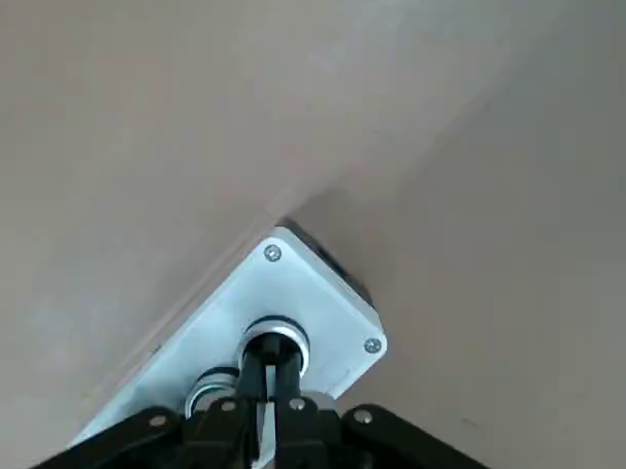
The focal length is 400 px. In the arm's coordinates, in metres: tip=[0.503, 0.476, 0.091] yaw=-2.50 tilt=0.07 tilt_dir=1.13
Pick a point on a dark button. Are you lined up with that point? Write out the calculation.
Dark button: at (272, 335)
Where the gripper would land: (291, 302)
Gap right in the picture ≈ -0.002 m
Gap up in the picture ≈ 0.011 m (as if seen from straight overhead; perspective puts the point's pixel below the landing spot)
Picture right, in the arm's axes = (cos(yaw), sin(yaw)) = (cos(-2.50), sin(-2.50)) = (-0.801, -0.598)
Picture up, in the arm's axes = (-sin(yaw), cos(yaw)) = (0.598, -0.801)
Move = gap right × picture right + gap up × picture up = -0.002 × (-0.801, -0.598) + 0.011 × (0.598, -0.801) = (0.008, -0.008) m
New position = tip + move = (0.503, 0.476) + (0.008, -0.008) = (0.511, 0.468) m
Distance to move = √(0.008² + (-0.008)²) = 0.011 m
Lined up (within 0.02 m)? 0.011 < 0.02, so yes
